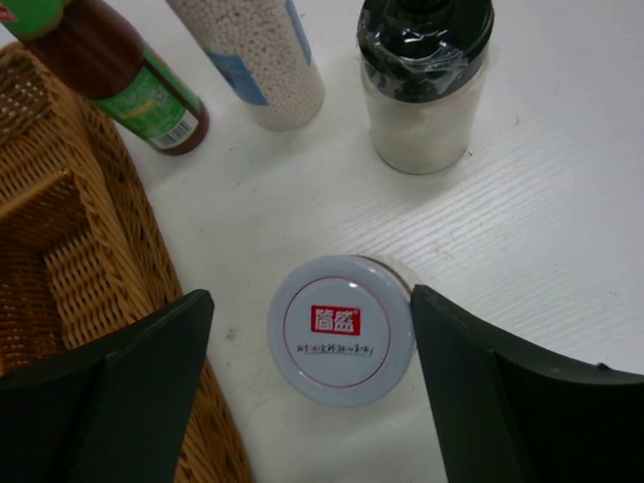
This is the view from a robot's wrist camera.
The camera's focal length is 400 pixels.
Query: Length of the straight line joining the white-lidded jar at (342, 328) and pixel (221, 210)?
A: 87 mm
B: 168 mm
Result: B: 168 mm
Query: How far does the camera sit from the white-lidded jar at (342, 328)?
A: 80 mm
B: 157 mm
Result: B: 157 mm
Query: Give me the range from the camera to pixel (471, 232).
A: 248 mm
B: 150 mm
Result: A: 248 mm
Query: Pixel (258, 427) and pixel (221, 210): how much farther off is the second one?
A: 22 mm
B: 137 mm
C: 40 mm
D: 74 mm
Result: C: 40 mm
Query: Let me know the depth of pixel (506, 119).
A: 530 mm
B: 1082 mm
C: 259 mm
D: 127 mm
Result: C: 259 mm
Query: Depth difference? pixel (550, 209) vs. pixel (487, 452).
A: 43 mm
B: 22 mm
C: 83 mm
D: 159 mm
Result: D: 159 mm
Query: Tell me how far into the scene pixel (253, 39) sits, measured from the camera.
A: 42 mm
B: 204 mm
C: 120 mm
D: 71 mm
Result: B: 204 mm
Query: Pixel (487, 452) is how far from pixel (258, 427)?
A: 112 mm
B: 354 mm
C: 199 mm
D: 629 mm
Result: C: 199 mm
